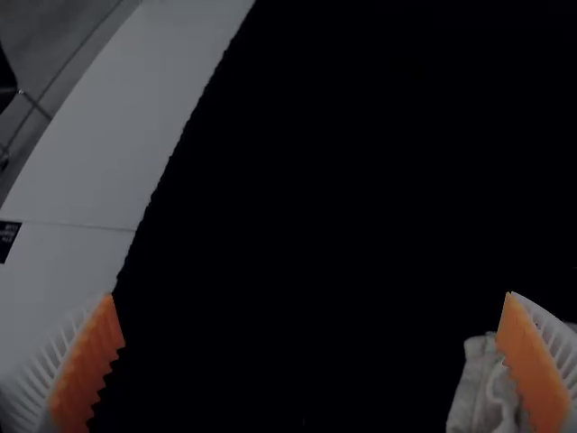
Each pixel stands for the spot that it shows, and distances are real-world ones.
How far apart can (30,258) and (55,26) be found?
8.906 ft

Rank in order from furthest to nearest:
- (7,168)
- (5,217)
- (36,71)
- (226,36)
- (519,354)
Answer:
1. (36,71)
2. (7,168)
3. (226,36)
4. (5,217)
5. (519,354)

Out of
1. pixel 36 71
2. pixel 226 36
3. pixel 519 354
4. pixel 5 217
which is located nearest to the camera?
pixel 519 354

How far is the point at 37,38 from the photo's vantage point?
7.724ft

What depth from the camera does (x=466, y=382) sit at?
247mm

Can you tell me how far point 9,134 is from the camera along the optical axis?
1775mm

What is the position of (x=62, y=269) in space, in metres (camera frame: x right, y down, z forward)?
(-0.215, 0.037, 0.373)

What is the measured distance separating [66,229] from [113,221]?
0.173 feet

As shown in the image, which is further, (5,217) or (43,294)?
(5,217)

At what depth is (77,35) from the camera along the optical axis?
2.212 m

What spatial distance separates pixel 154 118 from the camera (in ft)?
1.538

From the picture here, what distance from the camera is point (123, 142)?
1.495 feet

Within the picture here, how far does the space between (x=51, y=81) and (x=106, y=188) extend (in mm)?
1959

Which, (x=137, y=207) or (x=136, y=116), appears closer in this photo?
(x=137, y=207)

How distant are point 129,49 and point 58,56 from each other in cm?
198.1

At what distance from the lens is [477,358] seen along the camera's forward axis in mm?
251

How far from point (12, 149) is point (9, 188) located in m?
0.260

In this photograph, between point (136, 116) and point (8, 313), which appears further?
point (136, 116)

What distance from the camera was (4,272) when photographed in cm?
37.8

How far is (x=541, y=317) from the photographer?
11.0 cm

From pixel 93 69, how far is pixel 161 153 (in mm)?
239

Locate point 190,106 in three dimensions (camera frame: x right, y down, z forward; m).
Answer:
(-0.124, -0.118, 0.471)

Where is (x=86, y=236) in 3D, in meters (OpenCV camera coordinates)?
(-0.198, 0.010, 0.390)
